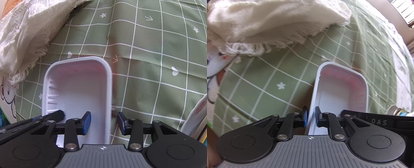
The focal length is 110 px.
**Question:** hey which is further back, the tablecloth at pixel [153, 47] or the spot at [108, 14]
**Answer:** the spot at [108, 14]

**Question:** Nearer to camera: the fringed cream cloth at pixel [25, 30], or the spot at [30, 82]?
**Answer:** the fringed cream cloth at pixel [25, 30]

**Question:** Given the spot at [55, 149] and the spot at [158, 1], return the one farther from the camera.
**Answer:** the spot at [158, 1]

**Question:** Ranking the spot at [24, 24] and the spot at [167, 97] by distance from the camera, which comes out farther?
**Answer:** the spot at [24, 24]

